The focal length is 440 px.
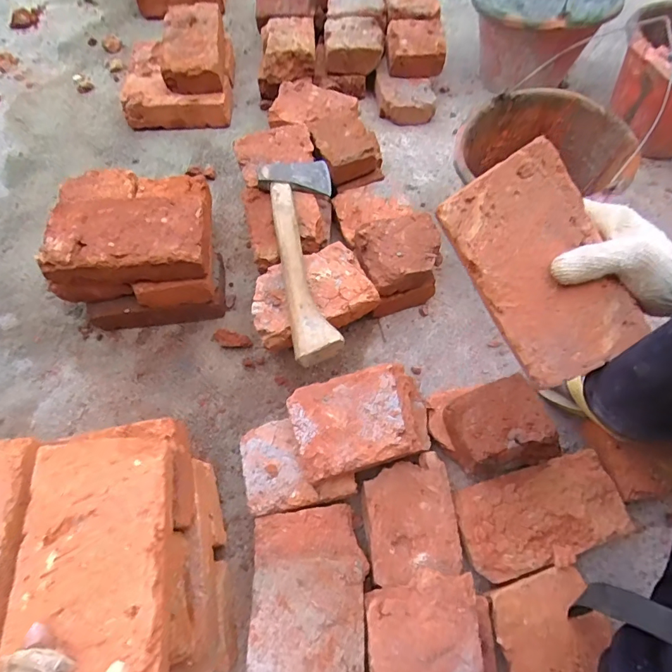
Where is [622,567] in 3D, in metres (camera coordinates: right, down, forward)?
(0.341, 0.276, 0.523)

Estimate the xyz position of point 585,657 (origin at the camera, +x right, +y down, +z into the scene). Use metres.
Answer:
(0.248, 0.320, 0.437)

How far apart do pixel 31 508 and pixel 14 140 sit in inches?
29.62

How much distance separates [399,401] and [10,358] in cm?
54.8

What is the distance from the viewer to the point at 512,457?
1.628ft

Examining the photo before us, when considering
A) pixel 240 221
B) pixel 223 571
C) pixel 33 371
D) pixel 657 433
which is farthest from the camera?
pixel 240 221

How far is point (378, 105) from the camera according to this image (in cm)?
83.1

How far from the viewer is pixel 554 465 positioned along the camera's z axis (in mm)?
524

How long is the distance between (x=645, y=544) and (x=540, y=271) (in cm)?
40.1

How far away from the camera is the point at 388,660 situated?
0.403 metres

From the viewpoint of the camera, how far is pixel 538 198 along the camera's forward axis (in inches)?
13.93

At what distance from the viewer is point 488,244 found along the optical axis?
367mm

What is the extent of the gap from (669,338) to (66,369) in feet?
2.261

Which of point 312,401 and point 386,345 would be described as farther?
point 386,345

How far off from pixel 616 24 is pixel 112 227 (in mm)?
986

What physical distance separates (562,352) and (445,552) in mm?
259

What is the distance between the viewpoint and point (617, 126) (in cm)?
62.4

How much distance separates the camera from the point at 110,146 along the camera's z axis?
794 mm

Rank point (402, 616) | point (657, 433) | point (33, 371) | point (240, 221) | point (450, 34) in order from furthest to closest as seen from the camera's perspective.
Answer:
point (450, 34) → point (240, 221) → point (33, 371) → point (402, 616) → point (657, 433)

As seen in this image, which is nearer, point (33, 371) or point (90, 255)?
point (90, 255)

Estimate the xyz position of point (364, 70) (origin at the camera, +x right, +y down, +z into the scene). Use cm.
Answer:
(5.2, -48.4, 80.1)

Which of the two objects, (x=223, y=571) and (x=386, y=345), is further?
(x=386, y=345)

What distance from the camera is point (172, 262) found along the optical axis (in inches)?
21.14
